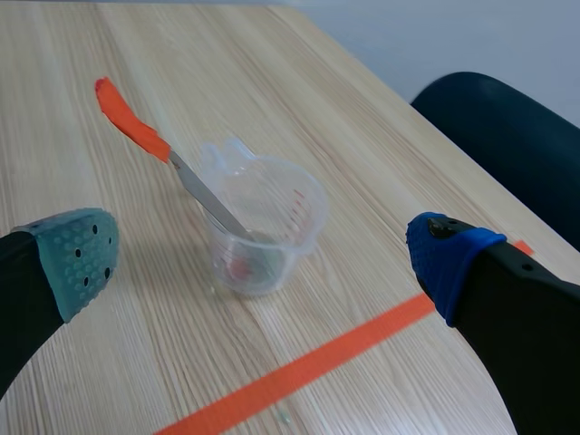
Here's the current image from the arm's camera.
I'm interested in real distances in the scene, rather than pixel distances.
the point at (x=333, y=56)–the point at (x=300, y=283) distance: 47.3 cm.
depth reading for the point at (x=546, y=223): 47.6 cm.
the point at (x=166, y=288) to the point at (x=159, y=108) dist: 25.5 cm.
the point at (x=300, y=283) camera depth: 32.0 cm.
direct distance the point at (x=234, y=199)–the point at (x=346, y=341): 16.0 cm.
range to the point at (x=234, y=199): 33.3 cm.
